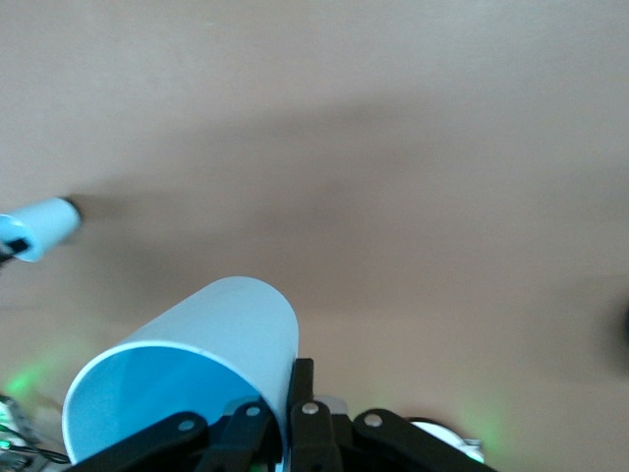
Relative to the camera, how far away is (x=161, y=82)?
1.576 feet

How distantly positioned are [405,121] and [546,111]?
14.7cm

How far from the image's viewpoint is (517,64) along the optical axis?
386 millimetres

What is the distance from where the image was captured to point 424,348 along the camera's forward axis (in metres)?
0.571

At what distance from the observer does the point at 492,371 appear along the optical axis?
560 millimetres

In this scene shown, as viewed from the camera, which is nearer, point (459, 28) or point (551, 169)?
point (459, 28)

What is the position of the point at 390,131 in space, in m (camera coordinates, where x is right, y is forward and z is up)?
(0.086, 0.444, 0.124)

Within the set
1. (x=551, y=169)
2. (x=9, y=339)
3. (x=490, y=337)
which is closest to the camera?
(x=551, y=169)

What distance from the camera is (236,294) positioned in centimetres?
15.4

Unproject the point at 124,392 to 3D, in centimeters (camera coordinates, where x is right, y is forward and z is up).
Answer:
(-7.5, 14.7, -6.1)

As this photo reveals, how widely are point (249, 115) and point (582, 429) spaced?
66.4 cm

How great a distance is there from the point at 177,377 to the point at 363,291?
1.312 feet

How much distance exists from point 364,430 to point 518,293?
466 mm

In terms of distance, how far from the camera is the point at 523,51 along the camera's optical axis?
381 mm

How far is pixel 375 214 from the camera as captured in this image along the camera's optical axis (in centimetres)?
49.4

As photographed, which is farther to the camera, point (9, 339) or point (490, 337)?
point (9, 339)

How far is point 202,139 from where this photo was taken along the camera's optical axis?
50.2cm

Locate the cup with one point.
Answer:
(192, 365)
